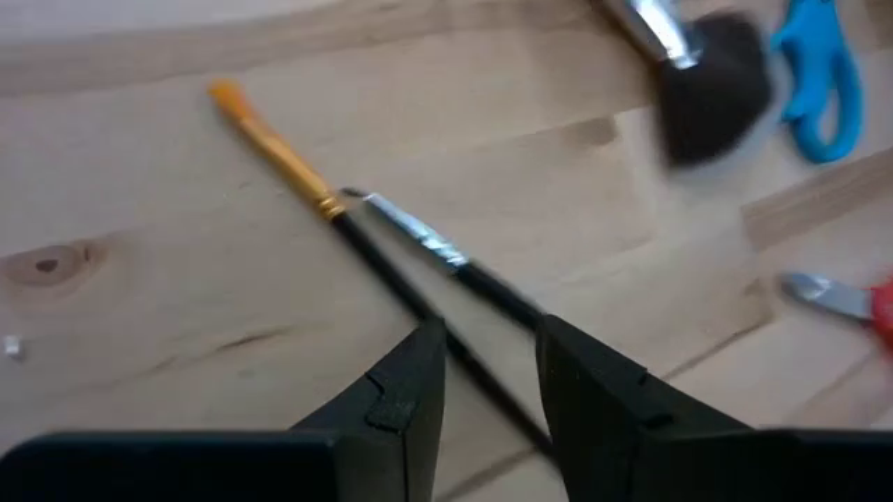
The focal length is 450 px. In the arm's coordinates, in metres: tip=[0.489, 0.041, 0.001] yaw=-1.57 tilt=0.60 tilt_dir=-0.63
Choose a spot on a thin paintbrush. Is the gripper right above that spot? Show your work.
Thin paintbrush: at (296, 172)
Going straight down, the gripper lands at: (471, 331)
Error right in the image ≈ -0.046 m
Error up in the image ≈ 0.039 m
Image right, in the arm's axes = (cos(yaw), sin(yaw)) = (cos(-1.57), sin(-1.57)) = (0.001, -1.000)
Image up, in the arm's axes = (-sin(yaw), cos(yaw)) = (1.000, 0.001)
Move = error right × image right + error up × image up = -0.046 × (0.001, -1.000) + 0.039 × (1.000, 0.001) = (0.039, 0.046) m
New position = tip + move = (0.489, 0.041) + (0.039, 0.046) = (0.528, 0.087) m
Length of the move = √(0.039² + 0.046²) = 0.060 m
Lined up (within 0.02 m)? 0.060 ≥ 0.02, so no
